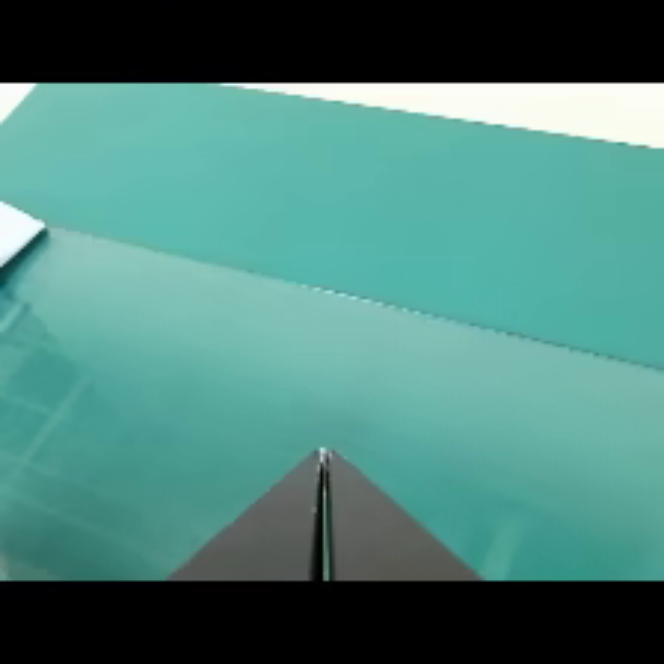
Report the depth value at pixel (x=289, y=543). Around 11.7 cm
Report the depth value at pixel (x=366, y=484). Around 14.3 cm
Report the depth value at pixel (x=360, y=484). Around 14.3 cm
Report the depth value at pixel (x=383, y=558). Around 10.9 cm
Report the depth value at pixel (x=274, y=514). Around 12.8 cm
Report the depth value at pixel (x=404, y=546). Around 11.4 cm
